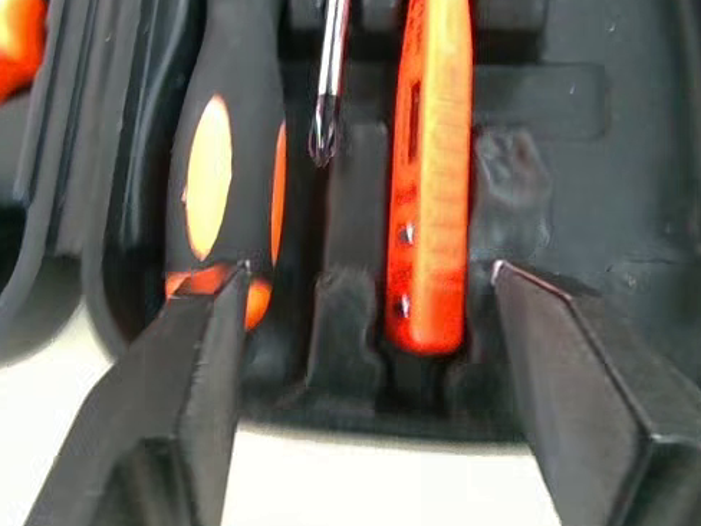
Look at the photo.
In camera coordinates, the small orange screwdriver seen at (425, 132) has a depth of 11.0 centimeters.
From the orange-and-black-handled screwdriver seen at (223, 154) to the spot at pixel (437, 161) it is 4.2 centimeters.
The camera is separated from the orange-and-black-handled screwdriver seen at (223, 154) by 11.4 centimeters.
A straight line from the spot at pixel (91, 51) to the small orange screwdriver seen at (425, 132) would be 7.4 centimeters long.
Looking through the camera, the spot at pixel (341, 302) is about 11.0 centimeters away.
The spot at pixel (91, 51) sits 11.9 centimeters from the camera.
The range from the camera to the spot at pixel (115, 53) is 11.7 centimeters.
The estimated distance from the spot at pixel (681, 184) to the spot at pixel (115, 53) is 12.6 centimeters.
